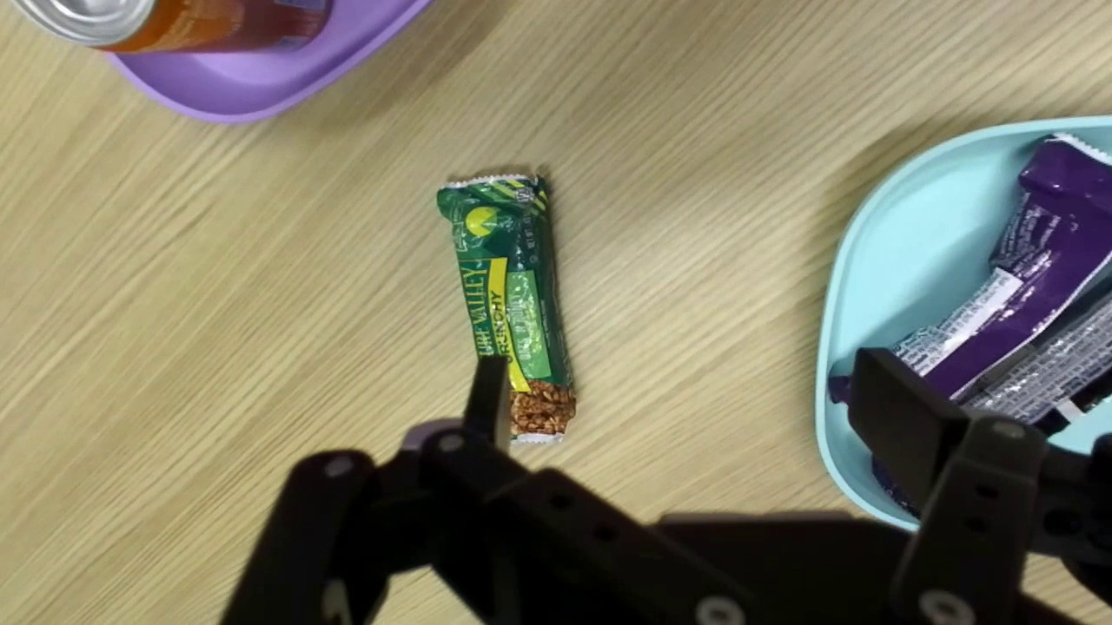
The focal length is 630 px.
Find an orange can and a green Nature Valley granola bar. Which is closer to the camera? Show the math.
Orange can: at (156, 33), depth ~ 19.1 cm
Green Nature Valley granola bar: at (496, 205), depth ~ 28.1 cm
Compare the depths: 19.1 < 28.1
Closer: orange can
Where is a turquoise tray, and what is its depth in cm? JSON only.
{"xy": [924, 228], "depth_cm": 27.5}
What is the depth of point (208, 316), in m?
0.340
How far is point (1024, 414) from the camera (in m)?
0.272
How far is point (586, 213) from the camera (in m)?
0.294
